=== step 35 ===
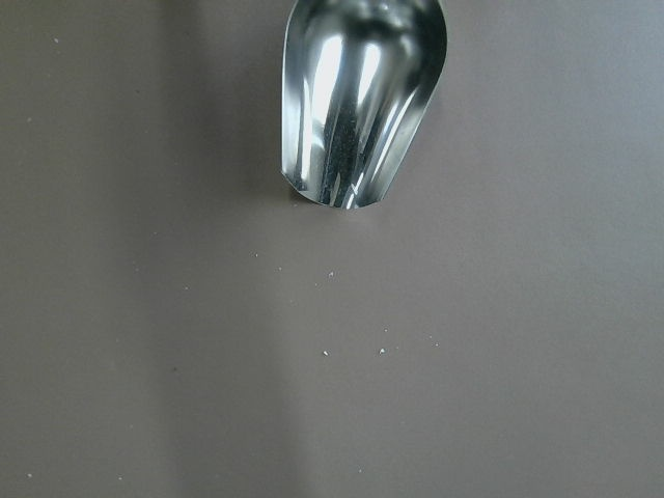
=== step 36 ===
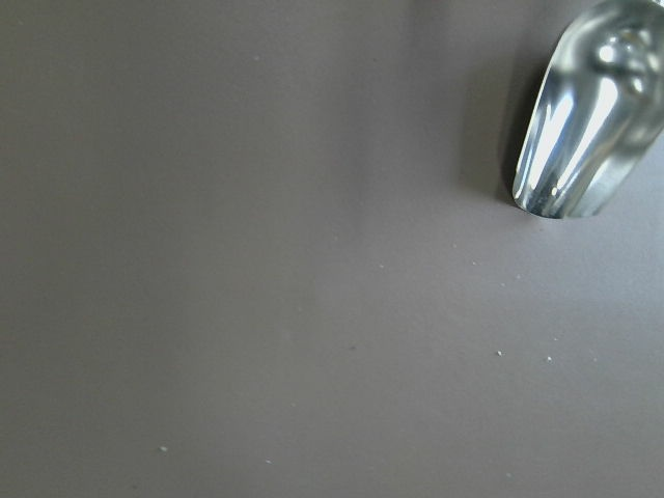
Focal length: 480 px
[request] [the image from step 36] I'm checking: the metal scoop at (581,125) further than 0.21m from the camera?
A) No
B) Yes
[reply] B) Yes
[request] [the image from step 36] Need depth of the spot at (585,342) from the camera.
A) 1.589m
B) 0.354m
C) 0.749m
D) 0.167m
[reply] B) 0.354m
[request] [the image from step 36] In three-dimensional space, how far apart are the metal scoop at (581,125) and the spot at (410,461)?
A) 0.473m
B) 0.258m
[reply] B) 0.258m
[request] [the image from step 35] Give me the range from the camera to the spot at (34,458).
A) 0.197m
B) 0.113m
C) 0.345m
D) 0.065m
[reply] C) 0.345m
